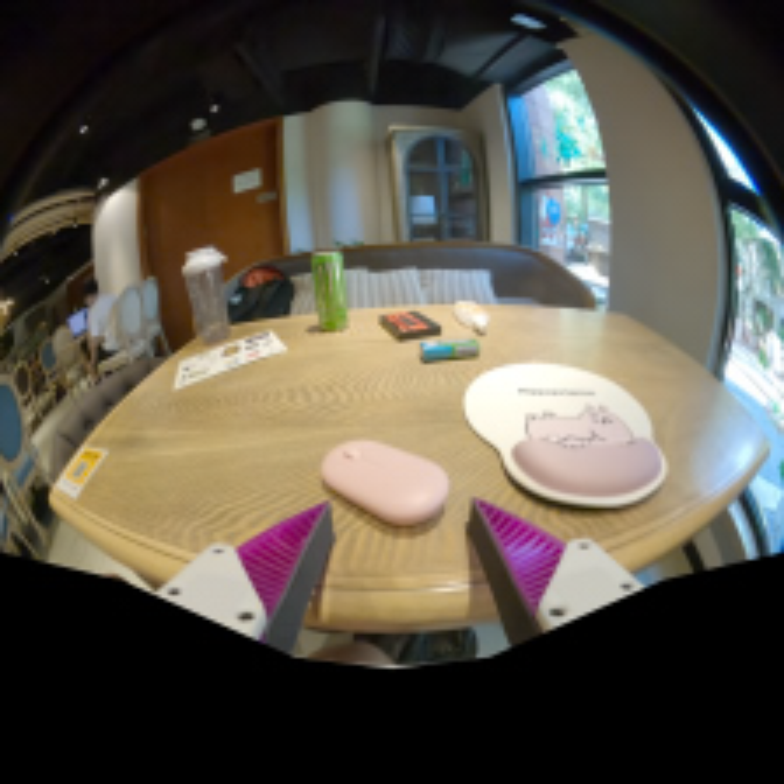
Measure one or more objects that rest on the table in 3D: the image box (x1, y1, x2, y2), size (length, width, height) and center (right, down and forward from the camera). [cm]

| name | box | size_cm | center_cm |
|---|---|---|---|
| pink computer mouse | [322, 441, 448, 525] | [9.5, 5.2, 2.3] | [-0.6, 6.8, 21.7] |

